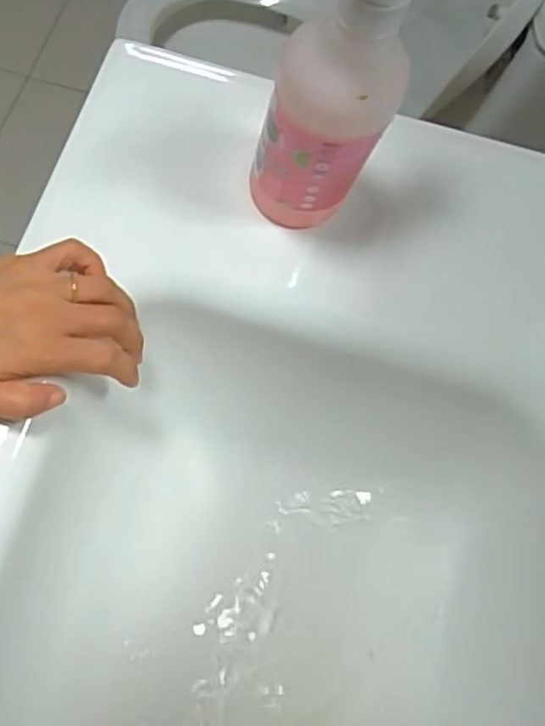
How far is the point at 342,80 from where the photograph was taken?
1.034 ft

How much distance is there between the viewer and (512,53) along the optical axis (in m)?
0.723

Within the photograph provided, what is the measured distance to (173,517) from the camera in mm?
529

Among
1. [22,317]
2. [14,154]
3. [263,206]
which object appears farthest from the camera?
[14,154]

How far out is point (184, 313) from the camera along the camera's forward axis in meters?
0.460

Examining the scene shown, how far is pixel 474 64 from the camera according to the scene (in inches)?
28.38

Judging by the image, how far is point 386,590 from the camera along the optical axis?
543 millimetres

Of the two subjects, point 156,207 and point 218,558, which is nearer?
point 156,207

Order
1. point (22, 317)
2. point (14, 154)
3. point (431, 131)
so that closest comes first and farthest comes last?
point (22, 317)
point (431, 131)
point (14, 154)

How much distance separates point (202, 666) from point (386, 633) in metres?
0.131

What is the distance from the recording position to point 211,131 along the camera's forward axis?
0.467 m

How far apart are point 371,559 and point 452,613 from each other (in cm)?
6.0

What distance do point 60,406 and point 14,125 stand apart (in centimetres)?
131.0

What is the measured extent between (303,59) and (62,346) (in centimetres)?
20.9

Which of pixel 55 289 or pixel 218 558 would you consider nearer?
pixel 55 289

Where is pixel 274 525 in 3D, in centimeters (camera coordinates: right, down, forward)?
(-0.3, 11.4, 54.4)

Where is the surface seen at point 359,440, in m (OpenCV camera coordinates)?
(0.060, 0.051, 0.538)

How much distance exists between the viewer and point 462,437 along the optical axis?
1.725ft

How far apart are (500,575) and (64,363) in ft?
1.101

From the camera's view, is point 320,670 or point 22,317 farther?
point 320,670

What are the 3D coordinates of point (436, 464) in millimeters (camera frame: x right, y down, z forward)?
(114, 66, 536)

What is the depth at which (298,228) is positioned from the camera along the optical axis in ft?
1.521

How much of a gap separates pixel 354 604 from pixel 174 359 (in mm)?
217
